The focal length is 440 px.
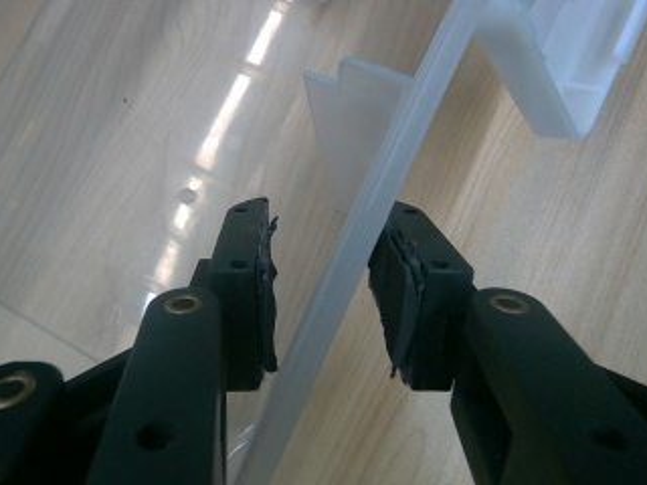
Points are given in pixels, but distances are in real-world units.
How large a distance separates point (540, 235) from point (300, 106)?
0.339ft

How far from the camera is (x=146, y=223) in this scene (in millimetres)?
171

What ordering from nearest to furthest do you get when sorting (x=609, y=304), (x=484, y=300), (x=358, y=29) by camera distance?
(x=484, y=300), (x=609, y=304), (x=358, y=29)

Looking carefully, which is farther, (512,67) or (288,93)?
(288,93)

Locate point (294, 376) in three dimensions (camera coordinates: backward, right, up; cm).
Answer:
(-8.2, -0.6, -2.5)

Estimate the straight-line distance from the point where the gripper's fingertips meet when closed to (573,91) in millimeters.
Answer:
74

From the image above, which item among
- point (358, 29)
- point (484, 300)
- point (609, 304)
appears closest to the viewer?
point (484, 300)

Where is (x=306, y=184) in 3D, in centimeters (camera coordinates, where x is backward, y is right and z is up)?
(-17.1, -0.7, 2.2)

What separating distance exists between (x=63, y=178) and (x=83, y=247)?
0.103 feet

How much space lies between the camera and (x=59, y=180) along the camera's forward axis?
175mm

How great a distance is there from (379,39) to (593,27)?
0.08 m

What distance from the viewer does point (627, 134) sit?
170 mm

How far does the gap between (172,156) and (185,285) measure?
0.175 ft

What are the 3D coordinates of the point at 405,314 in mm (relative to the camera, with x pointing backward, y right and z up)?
(-83, 15, -13)

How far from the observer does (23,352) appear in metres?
0.16

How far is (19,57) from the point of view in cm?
18.5

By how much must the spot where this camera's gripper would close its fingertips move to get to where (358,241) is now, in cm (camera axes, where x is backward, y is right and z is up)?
(2.9, 0.5, 0.2)

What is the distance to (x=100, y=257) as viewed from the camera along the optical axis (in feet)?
0.56

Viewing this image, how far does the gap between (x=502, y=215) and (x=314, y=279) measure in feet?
0.24

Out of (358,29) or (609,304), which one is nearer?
(609,304)

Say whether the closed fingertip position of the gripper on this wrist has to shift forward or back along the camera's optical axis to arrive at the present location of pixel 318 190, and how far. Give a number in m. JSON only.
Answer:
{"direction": "forward", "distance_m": 0.059}

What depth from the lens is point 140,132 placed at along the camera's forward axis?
17.7 centimetres

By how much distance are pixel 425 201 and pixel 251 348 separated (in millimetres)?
107

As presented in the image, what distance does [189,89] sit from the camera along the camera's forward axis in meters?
0.18

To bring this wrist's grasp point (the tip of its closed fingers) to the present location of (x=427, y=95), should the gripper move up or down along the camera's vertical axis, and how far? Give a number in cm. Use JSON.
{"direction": "up", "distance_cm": 2.7}

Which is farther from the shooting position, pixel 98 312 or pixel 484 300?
pixel 98 312

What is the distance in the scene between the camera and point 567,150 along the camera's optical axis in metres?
0.17
